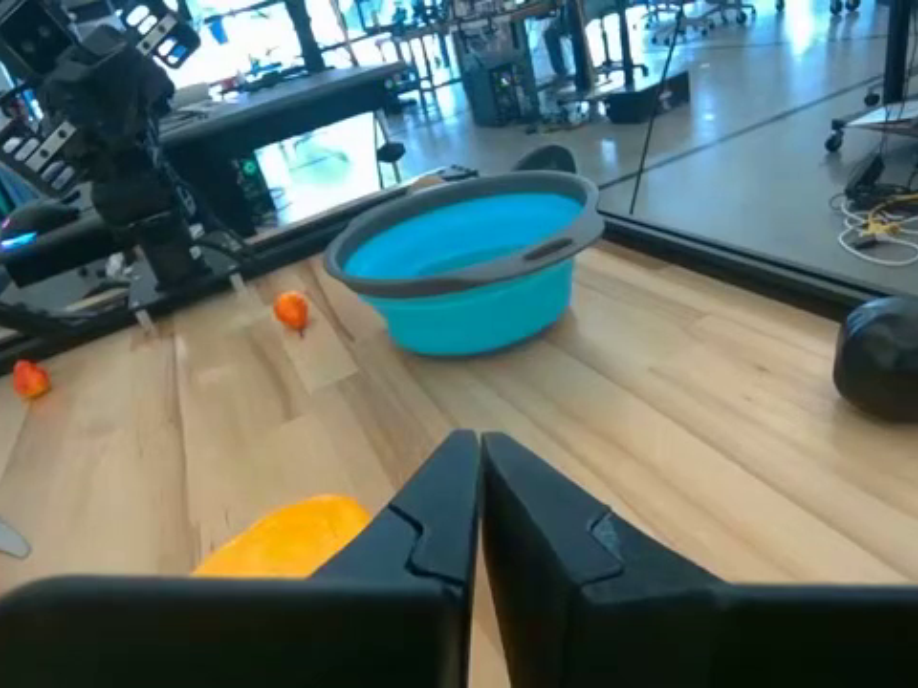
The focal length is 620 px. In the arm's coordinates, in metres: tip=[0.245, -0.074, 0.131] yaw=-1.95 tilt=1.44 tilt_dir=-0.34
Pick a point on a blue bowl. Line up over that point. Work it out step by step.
Blue bowl: at (475, 302)
Going straight down, the gripper lands: below the image
Offset right in the image ≈ -0.008 m
Offset up in the image ≈ 0.268 m
Image right, in the arm's axes = (cos(yaw), sin(yaw)) = (cos(-1.95), sin(-1.95)) = (-0.370, -0.929)
Image up, in the arm's axes = (-sin(yaw), cos(yaw)) = (0.929, -0.370)
Move = offset right × image right + offset up × image up = -0.008 × (-0.370, -0.929) + 0.268 × (0.929, -0.370) = (0.252, -0.092) m
Goal = tip + move = (0.245, -0.074) + (0.252, -0.092) = (0.497, -0.166) m
Length of the move = √(0.252² + (-0.092)²) = 0.268 m
Already lined up (within 0.02 m)? 0.268 ≥ 0.02, so no
